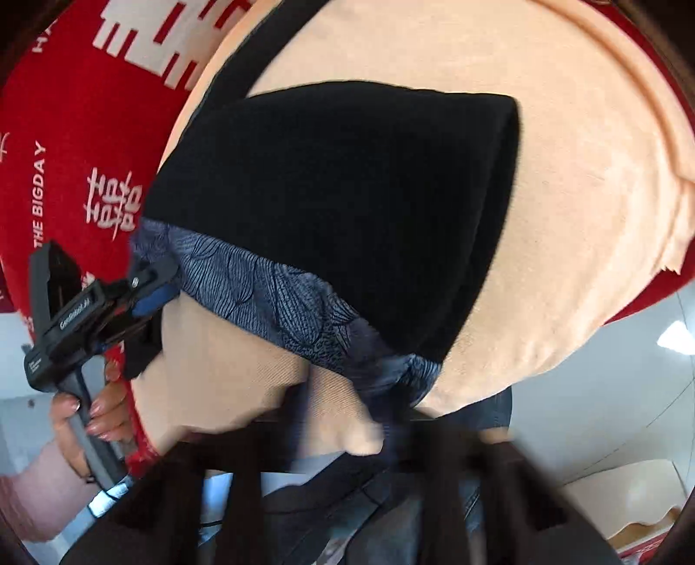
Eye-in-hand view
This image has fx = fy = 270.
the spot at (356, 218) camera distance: 134 mm.
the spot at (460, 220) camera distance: 112 mm.
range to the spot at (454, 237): 115 mm.
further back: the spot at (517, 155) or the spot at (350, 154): The spot at (350, 154).
